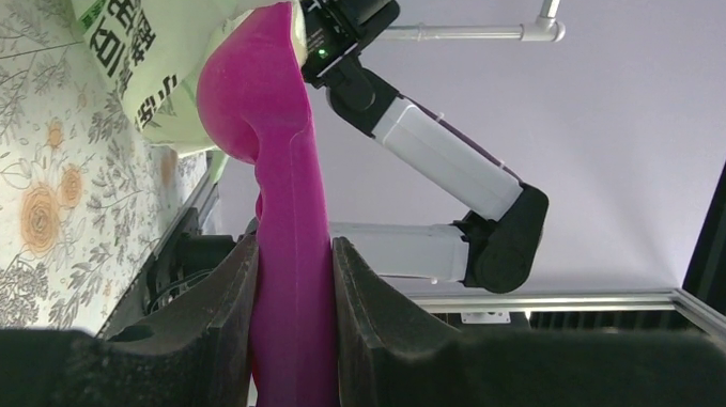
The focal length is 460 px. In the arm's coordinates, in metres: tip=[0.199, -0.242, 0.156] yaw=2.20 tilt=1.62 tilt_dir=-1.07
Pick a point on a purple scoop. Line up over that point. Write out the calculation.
Purple scoop: at (252, 95)
Spot straight below the gripper: left of the picture
Offset right in the picture ≈ -0.057 m (measured parallel to the ground, though from here the point appears right of the landing spot)
Offset up in the picture ≈ -0.008 m
Picture right, in the arm's axes = (cos(yaw), sin(yaw)) = (cos(2.20), sin(2.20)) = (-0.589, 0.808)
Picture up, in the arm's axes = (-sin(yaw), cos(yaw)) = (-0.808, -0.589)
Move = offset right × picture right + offset up × picture up = -0.057 × (-0.589, 0.808) + (-0.008) × (-0.808, -0.589) = (0.040, -0.041) m
Goal = tip + move = (0.199, -0.242) + (0.040, -0.041) = (0.239, -0.283) m
Length of the move = √(0.040² + (-0.041)²) = 0.057 m
Lined up to begin with (within 0.02 m)? 0.057 ≥ 0.02, so no
